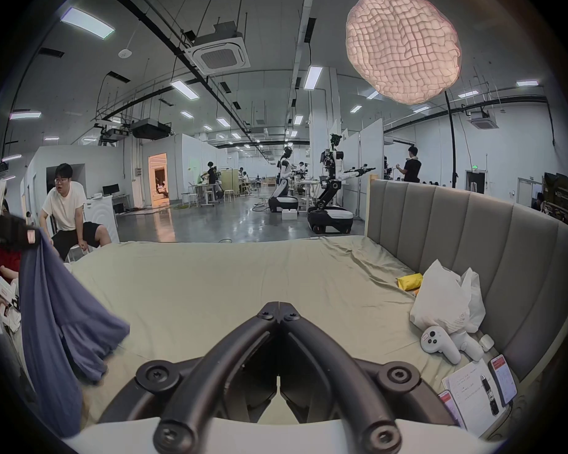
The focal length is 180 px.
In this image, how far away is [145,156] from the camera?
527.3 cm

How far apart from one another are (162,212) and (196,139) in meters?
3.520

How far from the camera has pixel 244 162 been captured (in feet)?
20.891

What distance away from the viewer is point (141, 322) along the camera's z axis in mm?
341

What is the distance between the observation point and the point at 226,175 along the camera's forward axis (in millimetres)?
6073

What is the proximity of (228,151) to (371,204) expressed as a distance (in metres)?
6.624

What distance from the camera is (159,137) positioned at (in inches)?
206.04

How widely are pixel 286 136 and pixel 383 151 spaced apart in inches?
202.83

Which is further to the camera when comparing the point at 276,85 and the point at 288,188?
the point at 276,85

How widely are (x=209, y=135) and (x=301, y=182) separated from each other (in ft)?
17.332

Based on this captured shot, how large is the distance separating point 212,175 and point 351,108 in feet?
19.681

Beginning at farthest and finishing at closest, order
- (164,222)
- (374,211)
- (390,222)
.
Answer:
(164,222), (374,211), (390,222)

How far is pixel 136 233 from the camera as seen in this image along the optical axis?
2.913m

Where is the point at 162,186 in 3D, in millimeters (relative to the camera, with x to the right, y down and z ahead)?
(-4984, -1659, 5939)

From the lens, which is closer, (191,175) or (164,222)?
(164,222)

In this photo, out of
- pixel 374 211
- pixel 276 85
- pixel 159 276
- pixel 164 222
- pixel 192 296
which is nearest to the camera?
pixel 192 296

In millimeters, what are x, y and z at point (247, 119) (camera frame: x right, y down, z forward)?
(-1545, -4616, 6482)

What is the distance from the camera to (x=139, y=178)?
5.250m

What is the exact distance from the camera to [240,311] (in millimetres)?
449

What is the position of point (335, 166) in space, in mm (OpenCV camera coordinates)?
(721, -852, 2309)

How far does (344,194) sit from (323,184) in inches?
65.09

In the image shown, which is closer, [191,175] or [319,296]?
[319,296]

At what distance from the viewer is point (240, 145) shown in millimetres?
6189
